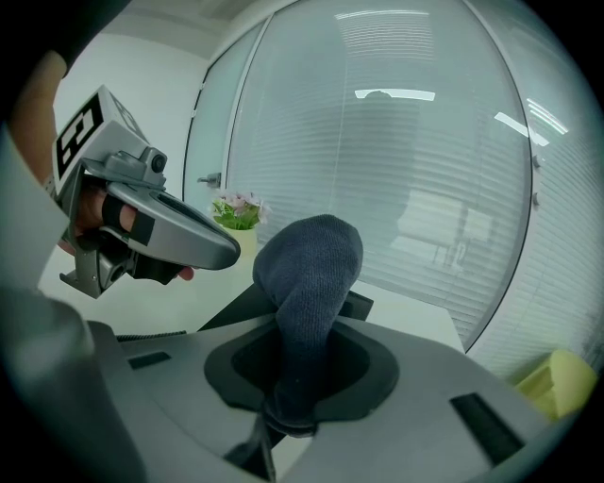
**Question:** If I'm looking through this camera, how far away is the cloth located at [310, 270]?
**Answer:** 8.5 centimeters

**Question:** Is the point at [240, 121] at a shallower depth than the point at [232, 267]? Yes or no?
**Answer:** no

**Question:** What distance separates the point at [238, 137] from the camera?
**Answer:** 56.3 centimeters

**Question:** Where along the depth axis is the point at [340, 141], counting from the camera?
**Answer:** 34.8 centimeters

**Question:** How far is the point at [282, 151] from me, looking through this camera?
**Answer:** 45.2 centimeters

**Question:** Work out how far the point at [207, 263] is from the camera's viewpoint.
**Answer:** 9.3 centimeters

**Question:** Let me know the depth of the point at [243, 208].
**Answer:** 40.8 centimeters

